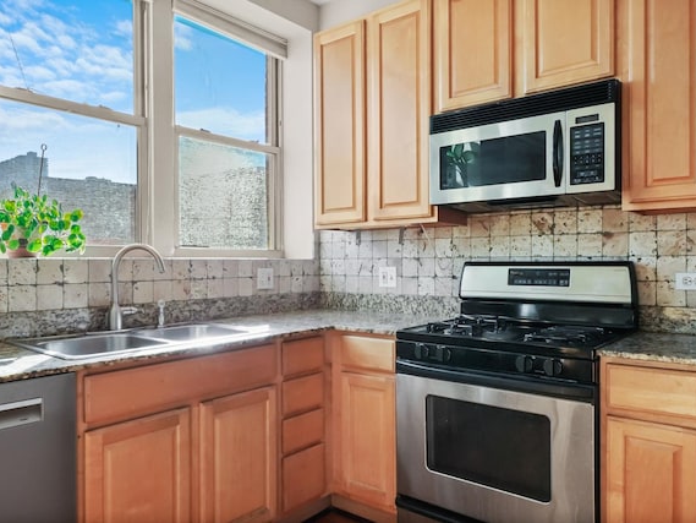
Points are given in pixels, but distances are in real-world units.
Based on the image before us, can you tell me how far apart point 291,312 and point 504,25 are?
174 centimetres

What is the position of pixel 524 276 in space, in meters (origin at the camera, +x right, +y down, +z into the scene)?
(0.79, 0.07, 2.42)

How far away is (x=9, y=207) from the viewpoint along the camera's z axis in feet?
6.32

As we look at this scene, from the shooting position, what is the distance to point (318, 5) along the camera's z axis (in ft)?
10.6

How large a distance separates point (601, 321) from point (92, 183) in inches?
89.1

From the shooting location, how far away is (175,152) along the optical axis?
2665mm

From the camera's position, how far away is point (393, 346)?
225 cm

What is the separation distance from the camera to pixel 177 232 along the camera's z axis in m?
2.67

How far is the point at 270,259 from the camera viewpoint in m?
3.03

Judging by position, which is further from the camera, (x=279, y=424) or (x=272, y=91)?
(x=272, y=91)

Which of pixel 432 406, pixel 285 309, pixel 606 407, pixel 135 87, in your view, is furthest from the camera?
pixel 285 309

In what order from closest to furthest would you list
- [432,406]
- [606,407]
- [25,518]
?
[25,518]
[606,407]
[432,406]

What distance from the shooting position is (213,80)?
115 inches

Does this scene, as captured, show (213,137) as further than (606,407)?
Yes

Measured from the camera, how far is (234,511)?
2004 mm

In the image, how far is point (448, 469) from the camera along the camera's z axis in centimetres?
208

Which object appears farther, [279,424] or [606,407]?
[279,424]

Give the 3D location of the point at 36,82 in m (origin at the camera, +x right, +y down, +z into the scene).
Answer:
(-1.30, -0.74, 2.17)

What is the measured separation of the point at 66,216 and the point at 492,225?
73.9 inches

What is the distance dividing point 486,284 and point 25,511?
197 cm

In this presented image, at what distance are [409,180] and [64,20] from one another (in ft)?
5.51

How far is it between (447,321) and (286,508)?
1057 mm

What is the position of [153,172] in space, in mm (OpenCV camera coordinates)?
(-943, -433, 2550)
